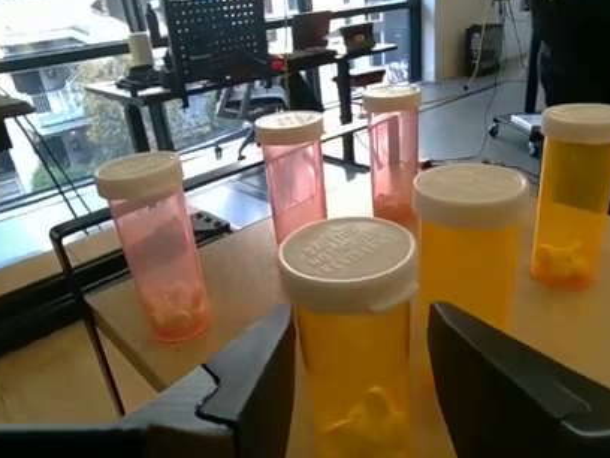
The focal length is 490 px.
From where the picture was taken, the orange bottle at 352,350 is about 9.2 cm away.
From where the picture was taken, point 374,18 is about 457.0 cm away.
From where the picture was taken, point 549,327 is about 15.4 cm away.
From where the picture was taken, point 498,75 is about 474.9 cm away.
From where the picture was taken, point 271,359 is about 7.6 cm away.
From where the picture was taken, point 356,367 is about 9.4 cm away.
